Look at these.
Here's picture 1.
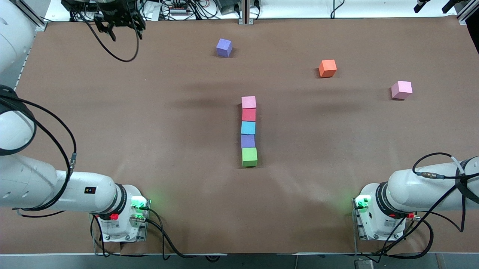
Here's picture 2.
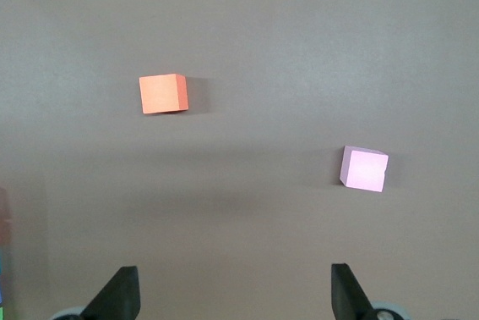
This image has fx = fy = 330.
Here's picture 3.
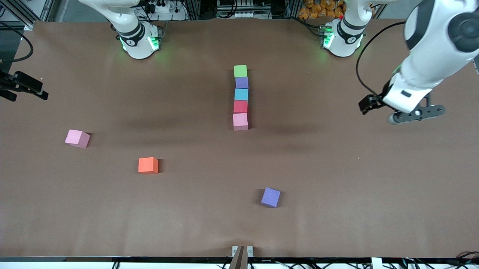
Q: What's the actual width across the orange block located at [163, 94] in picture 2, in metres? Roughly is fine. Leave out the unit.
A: 0.07
